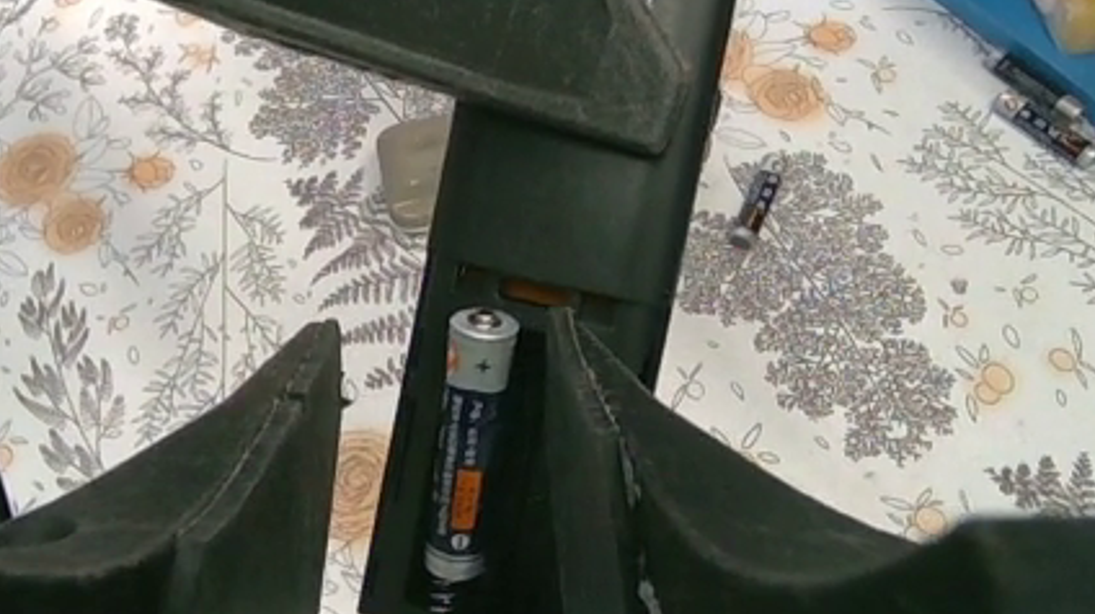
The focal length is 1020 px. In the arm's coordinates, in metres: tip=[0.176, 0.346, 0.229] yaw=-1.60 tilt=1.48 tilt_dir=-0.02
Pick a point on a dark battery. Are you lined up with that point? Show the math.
Dark battery: pixel (1067, 145)
Where the gripper would land if it went straight down: (446, 354)
Gap right in the image ~ 0.217 m
Gap up in the image ~ 0.177 m
Image right, in the arm's axes = (cos(yaw), sin(yaw)) = (cos(-1.60), sin(-1.60)) = (-0.029, -1.000)
Image up, in the arm's axes = (-sin(yaw), cos(yaw)) = (1.000, -0.029)
Move = gap right * image right + gap up * image up = 0.217 * (-0.029, -1.000) + 0.177 * (1.000, -0.029) = (0.171, -0.222) m
New position = tip + move = (0.176, 0.346) + (0.171, -0.222) = (0.347, 0.124) m
Length of the move = sqrt(0.171**2 + (-0.222)**2) = 0.280 m
Lined up (within 0.02 m)? 0.280 >= 0.02, so no
